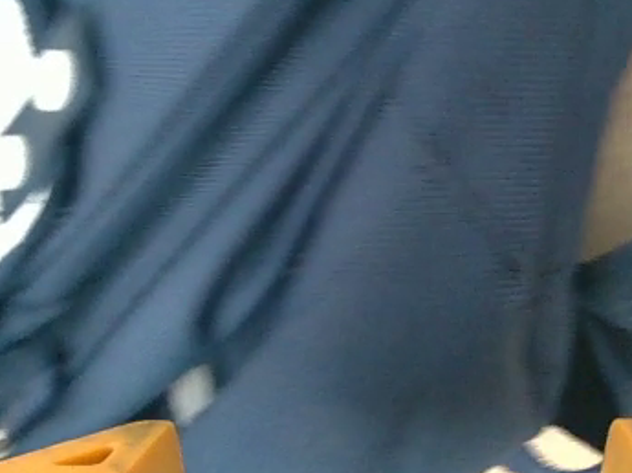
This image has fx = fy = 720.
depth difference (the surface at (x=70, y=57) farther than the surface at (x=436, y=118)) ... 1.9 inches
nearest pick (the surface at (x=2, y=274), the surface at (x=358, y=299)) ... The surface at (x=358, y=299)
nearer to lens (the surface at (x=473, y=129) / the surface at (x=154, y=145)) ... The surface at (x=473, y=129)
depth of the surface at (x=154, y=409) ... 6.6 inches
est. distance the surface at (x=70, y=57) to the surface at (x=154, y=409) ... 3.2 inches
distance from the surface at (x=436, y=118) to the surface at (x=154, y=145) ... 2.4 inches
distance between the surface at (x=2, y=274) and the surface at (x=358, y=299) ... 4.2 inches
